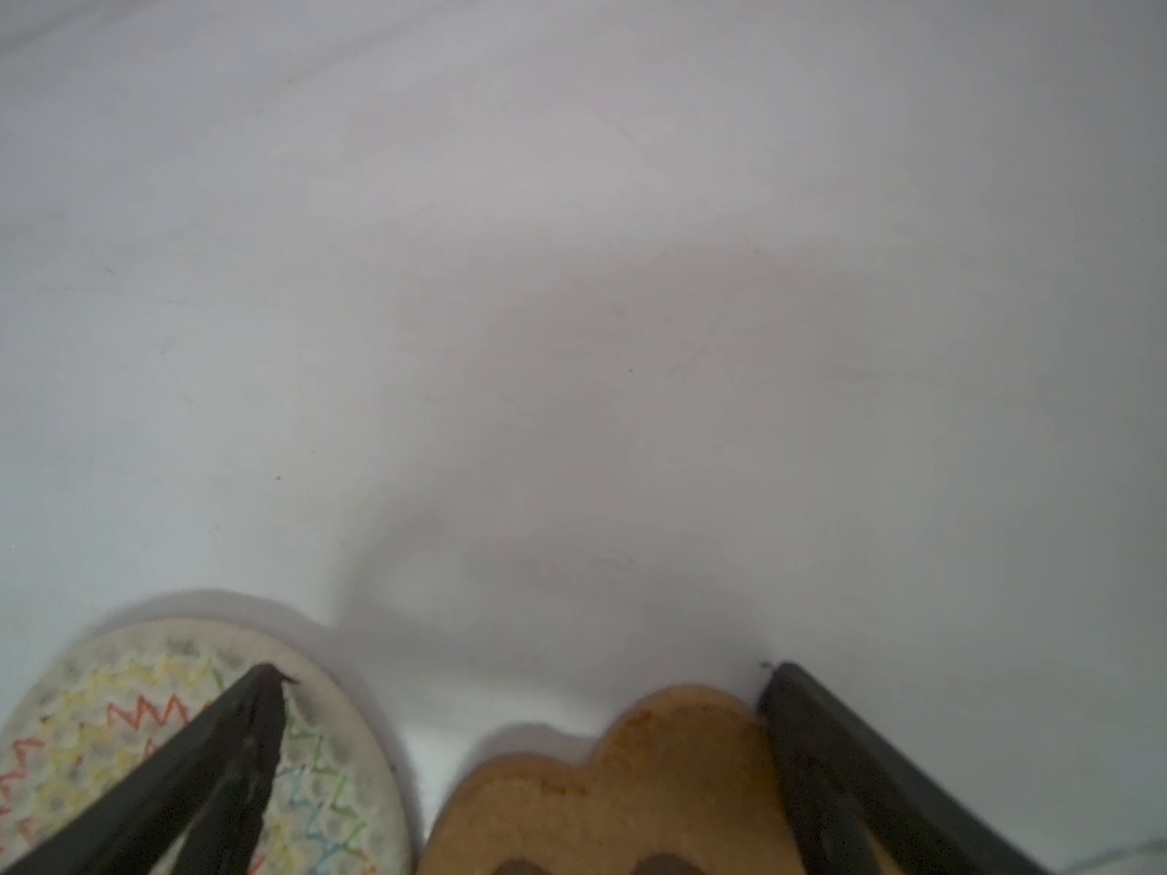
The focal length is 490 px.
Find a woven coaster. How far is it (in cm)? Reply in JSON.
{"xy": [136, 682], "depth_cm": 10.7}
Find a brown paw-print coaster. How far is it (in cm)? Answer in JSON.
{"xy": [670, 803], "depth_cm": 9.3}
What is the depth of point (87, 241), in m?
0.12
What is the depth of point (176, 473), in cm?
11.0
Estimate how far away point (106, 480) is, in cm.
11.2
